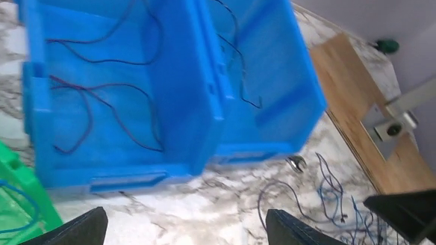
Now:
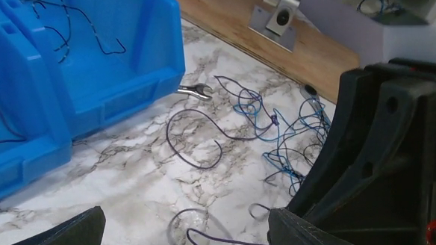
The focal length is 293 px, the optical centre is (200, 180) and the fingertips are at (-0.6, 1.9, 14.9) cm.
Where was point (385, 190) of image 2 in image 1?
out of view
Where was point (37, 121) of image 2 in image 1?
[187, 151]
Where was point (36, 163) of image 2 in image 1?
[171, 180]
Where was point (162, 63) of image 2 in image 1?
[285, 137]
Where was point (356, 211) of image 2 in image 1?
out of view
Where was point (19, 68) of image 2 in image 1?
[201, 115]
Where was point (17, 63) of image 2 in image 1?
[202, 111]
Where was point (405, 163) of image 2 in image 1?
out of view
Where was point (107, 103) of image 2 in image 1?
[235, 155]
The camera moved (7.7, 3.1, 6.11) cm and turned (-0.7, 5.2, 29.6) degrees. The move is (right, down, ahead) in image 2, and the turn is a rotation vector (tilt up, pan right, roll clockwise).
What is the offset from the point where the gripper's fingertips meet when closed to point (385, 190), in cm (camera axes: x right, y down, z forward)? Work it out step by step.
Same point in image 1: out of view, so can't triangulate
Estimated depth ≈ 15.6 cm
Right of the camera ≈ 10.0 cm
Down from the camera ≈ 0.6 cm
Offset = (right, down, depth) − fingertips = (10.0, 0.6, 15.6) − (-0.6, 1.9, 14.9) = (10.6, -1.3, 0.7) cm
Between the fingers? no
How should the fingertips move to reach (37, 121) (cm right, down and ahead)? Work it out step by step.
Same point in image 1: (187, 151)
Lens distortion: small
Corrected for the turn = (187, 151) rotated by (0.7, -5.2, -29.6) degrees = (148, 164)
Disparity in x = 148 − 37 = 111 px
Pixels from centre = 148 − 200 = -52 px
Depth = (focal length × move right − pixels from centre × move ahead) ÷ disparity = (293 × 7.7 − (-52) × 6.11) ÷ 111 = (2256.1 − (-317.72)) ÷ 111 = 2573.82 ÷ 111 = 23.2 cm
Right of the camera = (x − centre x) × depth ÷ focal length = (37 − 200) × 23.2 ÷ 293 = -12.9 cm
Down from the camera = (y − centre y) × depth ÷ focal length = (121 − 180) × 23.2 ÷ 293 = -4.7 cm
Offset = (right, down, depth) − fingertips = (-12.9, -4.7, 23.2) − (-0.6, 1.9, 14.9) = (-12.3, -6.6, 8.3) cm
Between the fingers? no
